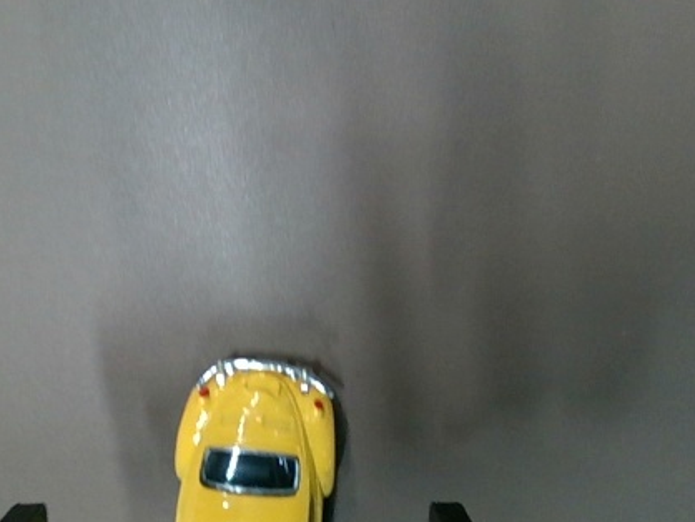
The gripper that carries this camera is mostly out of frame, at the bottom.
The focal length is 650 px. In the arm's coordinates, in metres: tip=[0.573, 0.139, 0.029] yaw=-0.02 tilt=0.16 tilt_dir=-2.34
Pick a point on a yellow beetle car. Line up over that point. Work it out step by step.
Yellow beetle car: at (255, 439)
Going straight down, the gripper lands at: (240, 515)
Gap right in the picture ≈ 0.004 m
Gap up in the picture ≈ 0.018 m
Picture right, in the arm's axes = (cos(yaw), sin(yaw)) = (cos(-0.02), sin(-0.02)) = (1.000, -0.020)
Picture up, in the arm's axes = (-sin(yaw), cos(yaw)) = (0.020, 1.000)
Move = gap right × picture right + gap up × picture up = 0.004 × (1.000, -0.020) + 0.018 × (0.020, 1.000) = (0.004, 0.018) m
Target = tip + move = (0.573, 0.139) + (0.004, 0.018) = (0.577, 0.157) m
Length of the move = √(0.004² + 0.018²) = 0.018 m
Lined up already (within 0.02 m)? 0.018 < 0.02, so yes
